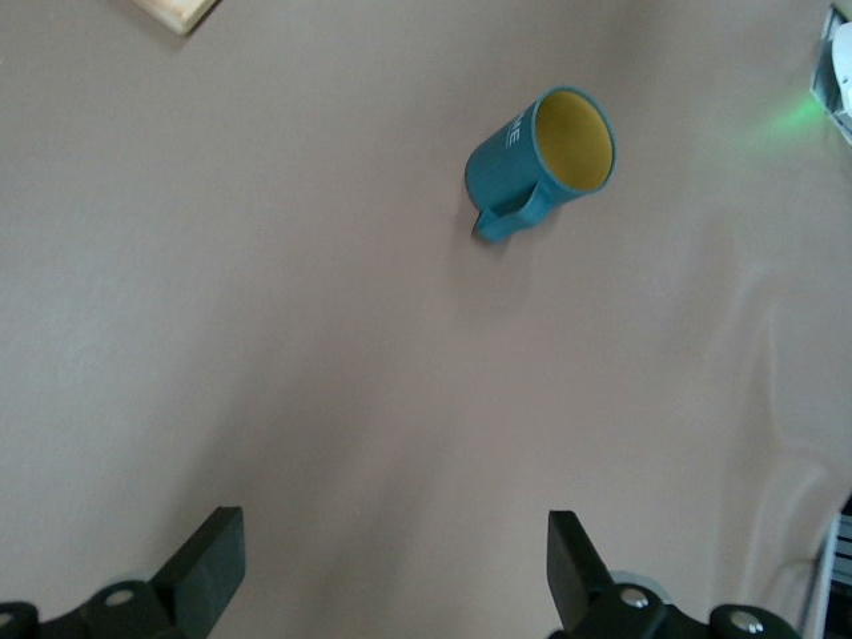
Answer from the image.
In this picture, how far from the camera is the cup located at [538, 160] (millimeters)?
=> 354 millimeters
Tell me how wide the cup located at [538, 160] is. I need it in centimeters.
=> 7.1 centimeters
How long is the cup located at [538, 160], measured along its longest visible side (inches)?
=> 4.7 inches
